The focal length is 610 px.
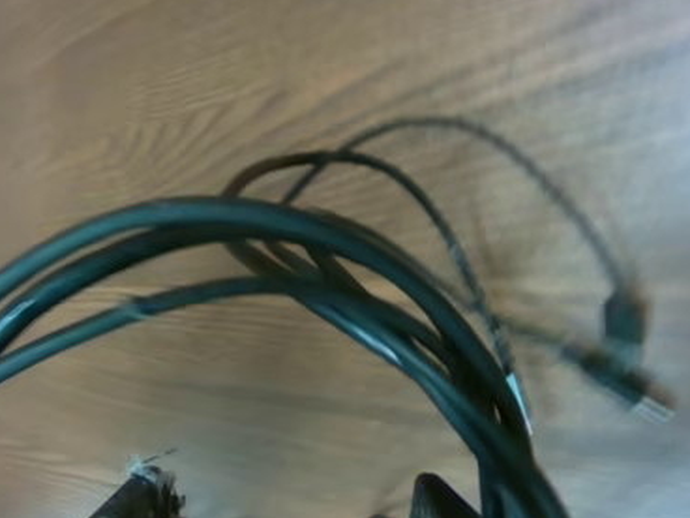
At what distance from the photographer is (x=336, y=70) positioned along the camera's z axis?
14.07 inches

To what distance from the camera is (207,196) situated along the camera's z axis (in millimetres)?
428

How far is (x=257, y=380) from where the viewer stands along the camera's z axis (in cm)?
40.6

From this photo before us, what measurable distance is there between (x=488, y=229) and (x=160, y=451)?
0.318 m

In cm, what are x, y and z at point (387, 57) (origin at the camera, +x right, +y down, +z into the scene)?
(2.2, -11.0, 33.8)

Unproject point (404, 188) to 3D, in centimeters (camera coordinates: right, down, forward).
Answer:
(3.1, -3.8, 33.7)

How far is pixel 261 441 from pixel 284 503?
43 mm

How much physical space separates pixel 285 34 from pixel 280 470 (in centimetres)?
28.0

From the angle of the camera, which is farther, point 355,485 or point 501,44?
point 355,485

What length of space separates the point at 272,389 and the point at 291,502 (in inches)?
2.97

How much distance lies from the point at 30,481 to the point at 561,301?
560mm

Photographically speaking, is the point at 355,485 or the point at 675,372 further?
the point at 355,485

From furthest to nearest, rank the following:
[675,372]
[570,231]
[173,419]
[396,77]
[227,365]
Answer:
[173,419], [227,365], [396,77], [570,231], [675,372]

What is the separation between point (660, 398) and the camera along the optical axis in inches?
10.76

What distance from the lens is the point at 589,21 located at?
0.282m

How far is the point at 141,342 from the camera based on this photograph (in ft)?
1.555

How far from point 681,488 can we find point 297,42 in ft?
1.009

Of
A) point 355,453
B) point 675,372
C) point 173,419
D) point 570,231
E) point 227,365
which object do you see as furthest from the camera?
point 173,419

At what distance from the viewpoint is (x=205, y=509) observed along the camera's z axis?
17.51 inches

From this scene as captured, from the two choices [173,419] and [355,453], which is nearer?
[355,453]

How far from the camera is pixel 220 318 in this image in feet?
1.385

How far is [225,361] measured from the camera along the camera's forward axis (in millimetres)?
423

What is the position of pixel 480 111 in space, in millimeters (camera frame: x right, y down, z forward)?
(67, -73, 311)
